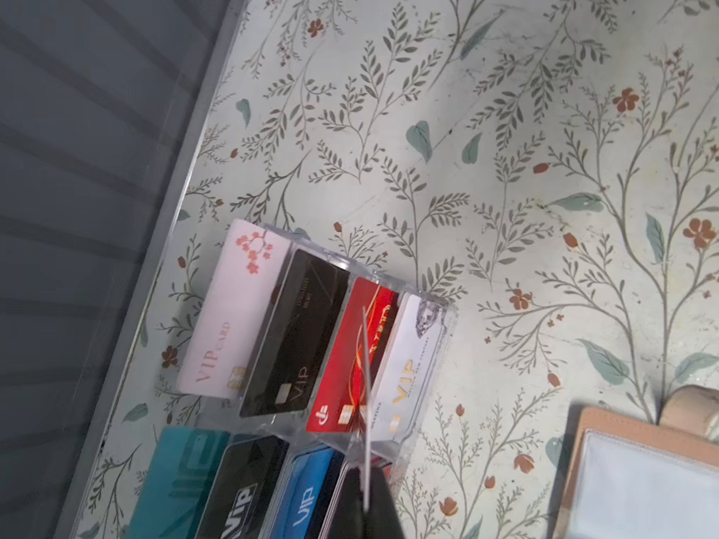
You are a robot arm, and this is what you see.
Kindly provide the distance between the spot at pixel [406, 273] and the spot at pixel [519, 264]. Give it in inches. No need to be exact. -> 3
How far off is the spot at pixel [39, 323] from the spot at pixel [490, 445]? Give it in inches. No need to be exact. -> 14
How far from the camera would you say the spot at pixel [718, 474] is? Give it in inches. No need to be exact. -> 7
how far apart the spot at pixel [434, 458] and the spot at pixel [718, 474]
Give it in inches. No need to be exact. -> 6
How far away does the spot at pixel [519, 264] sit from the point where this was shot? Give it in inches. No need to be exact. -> 9
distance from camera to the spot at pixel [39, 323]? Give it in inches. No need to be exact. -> 12
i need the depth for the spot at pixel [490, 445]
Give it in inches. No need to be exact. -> 9
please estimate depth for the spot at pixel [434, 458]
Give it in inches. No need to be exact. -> 9
